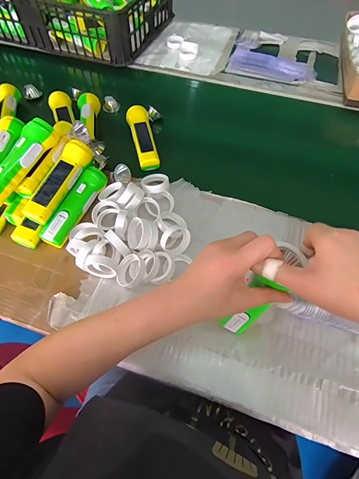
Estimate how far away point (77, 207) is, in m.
0.516
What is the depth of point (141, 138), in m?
0.616
